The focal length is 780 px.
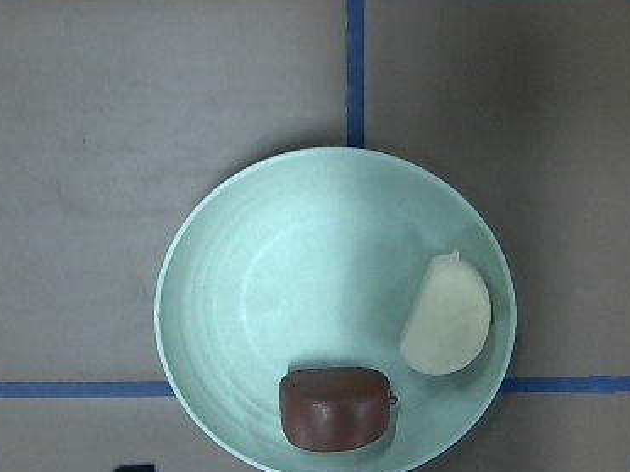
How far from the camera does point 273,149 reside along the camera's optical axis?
17.13 inches

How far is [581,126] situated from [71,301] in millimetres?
308

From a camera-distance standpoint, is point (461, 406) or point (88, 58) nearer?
point (88, 58)

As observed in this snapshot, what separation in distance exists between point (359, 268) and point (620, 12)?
0.198 meters

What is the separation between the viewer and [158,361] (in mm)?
474

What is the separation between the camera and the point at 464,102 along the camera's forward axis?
0.423m

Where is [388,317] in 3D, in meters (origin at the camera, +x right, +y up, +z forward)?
(0.043, -0.047, 0.457)

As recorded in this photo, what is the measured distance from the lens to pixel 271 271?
1.484 ft

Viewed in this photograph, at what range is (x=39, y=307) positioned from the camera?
1.533ft

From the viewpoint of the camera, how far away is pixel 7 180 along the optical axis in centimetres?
44.6

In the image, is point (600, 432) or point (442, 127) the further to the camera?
point (600, 432)

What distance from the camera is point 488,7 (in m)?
0.407

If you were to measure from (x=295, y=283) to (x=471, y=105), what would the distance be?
0.464ft

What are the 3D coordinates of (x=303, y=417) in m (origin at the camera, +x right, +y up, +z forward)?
(-0.006, -0.099, 0.435)

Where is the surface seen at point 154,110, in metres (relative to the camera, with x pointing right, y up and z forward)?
(-0.088, 0.069, 0.431)

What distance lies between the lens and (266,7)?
0.413 meters

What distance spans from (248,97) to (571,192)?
0.615 feet

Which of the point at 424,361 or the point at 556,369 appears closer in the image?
the point at 424,361

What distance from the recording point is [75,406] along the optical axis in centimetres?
48.5

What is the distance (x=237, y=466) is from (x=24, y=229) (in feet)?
0.630

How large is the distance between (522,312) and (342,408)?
11.9 cm
